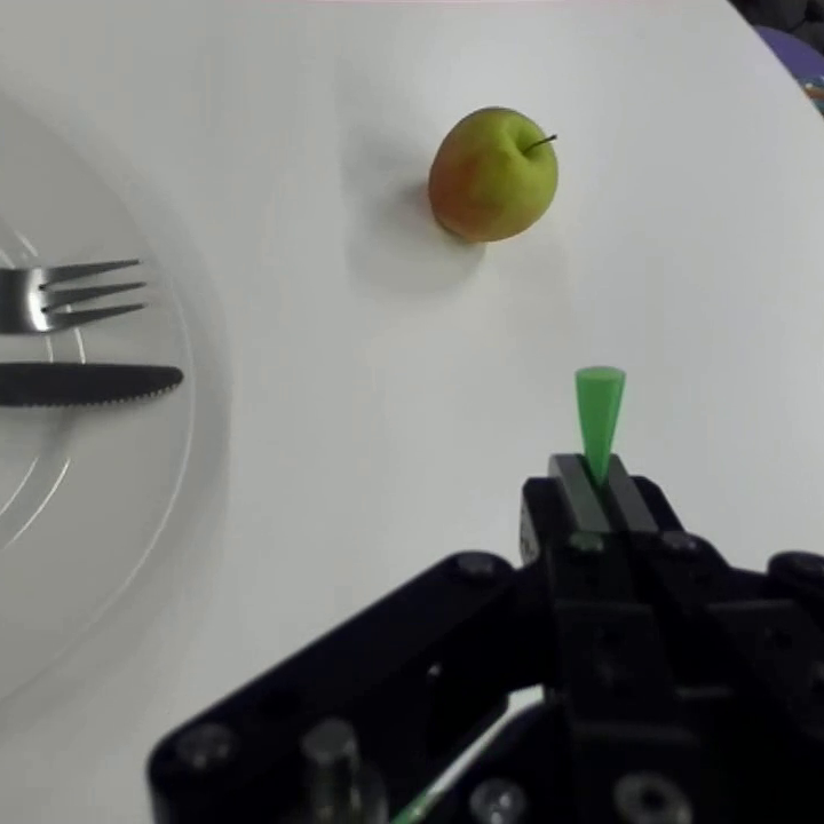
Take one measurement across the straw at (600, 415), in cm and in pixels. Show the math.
Real size ≈ 2.3 cm
Opposite edges: (600, 366), (600, 483)
Size in the image = 483 - 366 = 117 px
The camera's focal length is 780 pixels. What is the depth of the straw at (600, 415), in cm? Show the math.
Depth = focal length · real size / size in the image = 780 · 2.3 / 117 = 15.3 cm
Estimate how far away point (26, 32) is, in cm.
34.7
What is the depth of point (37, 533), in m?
0.263
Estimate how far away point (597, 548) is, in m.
0.122
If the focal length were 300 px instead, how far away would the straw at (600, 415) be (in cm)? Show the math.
Depth = focal length · real size / size in the image = 300 · 2.3 / 117 = 5.9 cm
